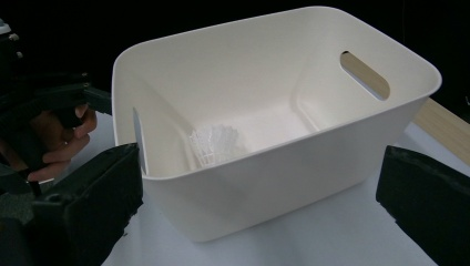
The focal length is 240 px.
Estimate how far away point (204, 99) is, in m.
0.33
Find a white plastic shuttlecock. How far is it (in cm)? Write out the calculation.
Location: (213, 140)
Endpoints: (193, 150), (236, 138)
Size in pixels = sqrt((236 - 193)^2 + (150 - 138)^2) = 45 px
True size ≈ 6.3 cm
Distance from the camera = focal length * true size / size in pixels = 240 * 6.3 / 45 = 33.6 cm
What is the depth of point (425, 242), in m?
0.07
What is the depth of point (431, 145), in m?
0.32
